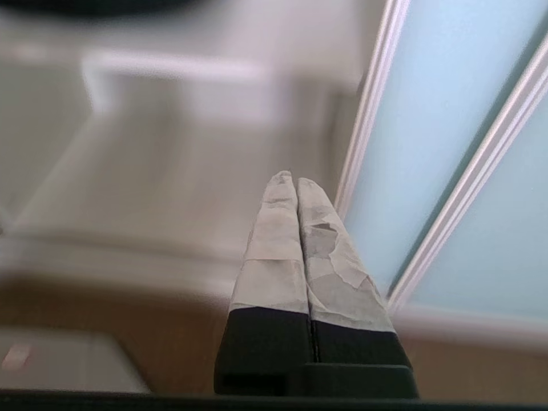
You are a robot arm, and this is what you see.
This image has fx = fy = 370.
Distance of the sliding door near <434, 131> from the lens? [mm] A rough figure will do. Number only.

478

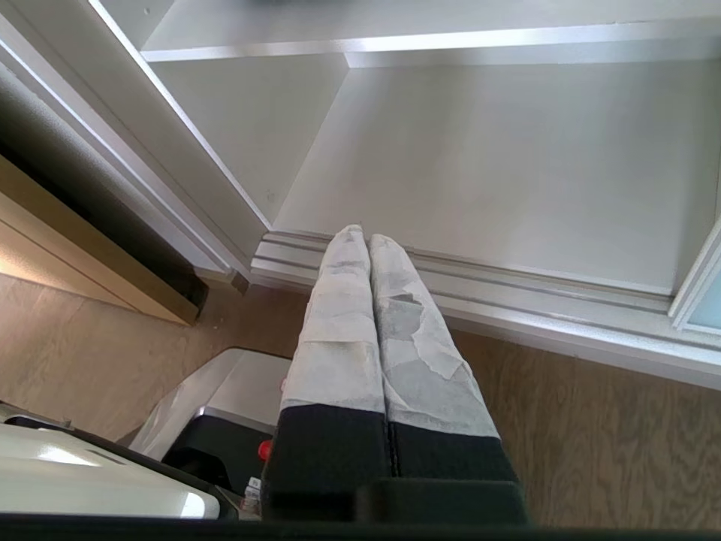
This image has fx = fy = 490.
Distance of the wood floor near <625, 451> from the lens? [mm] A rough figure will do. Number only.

770

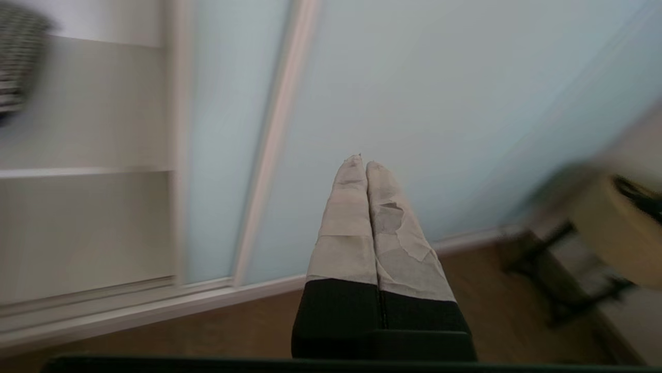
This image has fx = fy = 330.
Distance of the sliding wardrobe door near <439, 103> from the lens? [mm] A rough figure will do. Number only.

751

